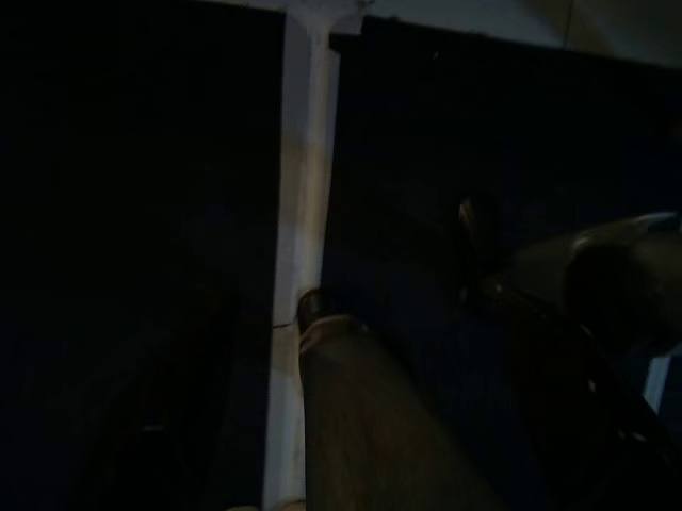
### Measure the surface at x=273, y=279 to the surface at x=250, y=390, straight line. Report lengths in cm.
16.9 centimeters

### From where this photo was taken, how far away is the surface at x=250, y=390? Report lengths in cm.
63.6 centimeters

### What's the z-distance of the surface at x=338, y=119 from the camera? Report lengths in cm.
59.6 centimeters

### The surface at x=243, y=450 is how far from the camera? Report lengths in cm.
64.6 centimeters

### Work out which of the surface at x=663, y=293 and the surface at x=282, y=424 is closer to the camera.
the surface at x=663, y=293

### Along the viewing direction, how far away is the surface at x=273, y=279? Report lengths in cm.
61.7 centimeters

